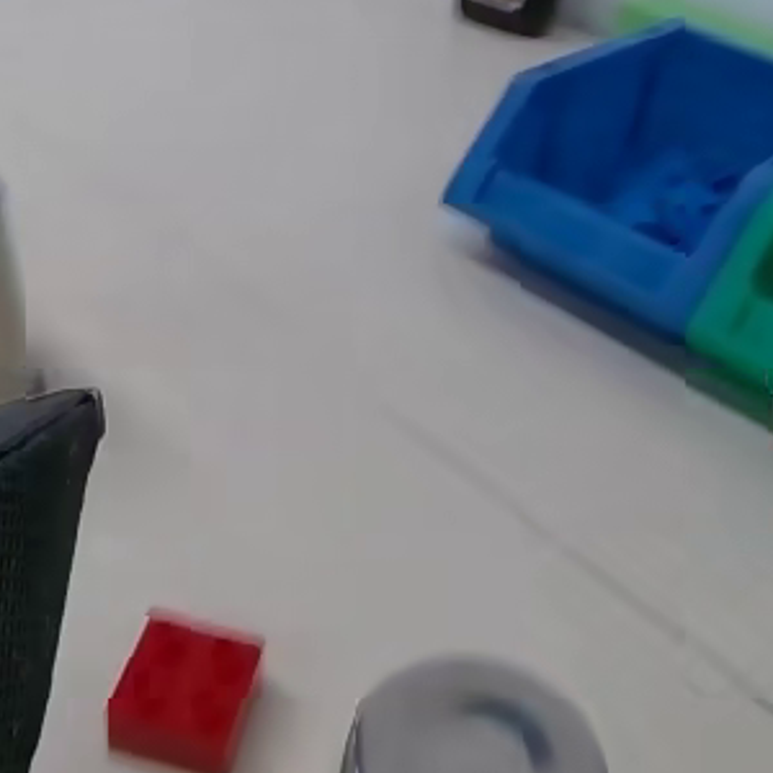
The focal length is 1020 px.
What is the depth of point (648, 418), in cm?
39.3
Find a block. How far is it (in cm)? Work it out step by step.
Pixel: (186, 686)
Edge pixels: (163, 764), (202, 625)
Size in the image = sqrt((202 - 163)**2 + (764 - 625)**2) = 144 px
Physical size ~ 3.5 cm
Distance from the camera = focal length * physical size / size in the image = 1020 * 3.5 / 144 = 24.8 cm
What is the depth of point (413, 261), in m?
0.464
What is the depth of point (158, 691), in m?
0.252
